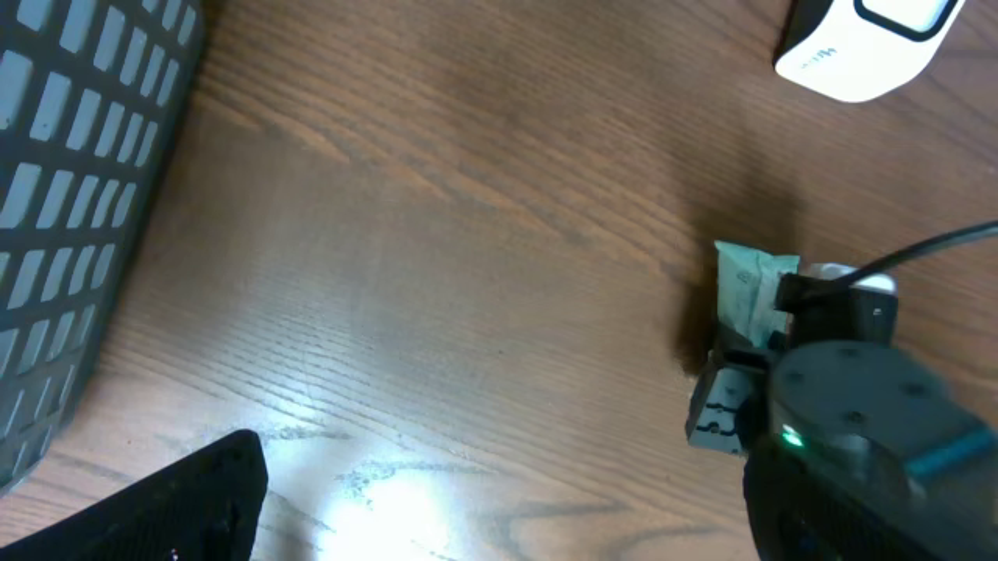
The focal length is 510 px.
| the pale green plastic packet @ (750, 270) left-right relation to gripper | right |
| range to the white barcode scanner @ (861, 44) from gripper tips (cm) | 41.2 |
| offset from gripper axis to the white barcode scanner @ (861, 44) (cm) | right by 25.2 / up by 6.7 |
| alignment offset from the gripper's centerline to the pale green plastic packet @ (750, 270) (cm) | right by 18.2 / down by 8.3 |
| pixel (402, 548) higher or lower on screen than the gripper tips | lower |
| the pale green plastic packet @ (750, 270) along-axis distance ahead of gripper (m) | 0.265 |
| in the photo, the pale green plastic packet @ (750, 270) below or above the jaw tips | above |
